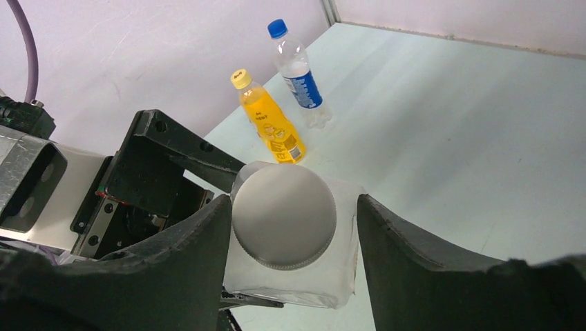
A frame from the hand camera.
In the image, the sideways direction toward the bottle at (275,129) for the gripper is left.
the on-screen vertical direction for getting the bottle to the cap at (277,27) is up
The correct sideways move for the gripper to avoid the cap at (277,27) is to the right.
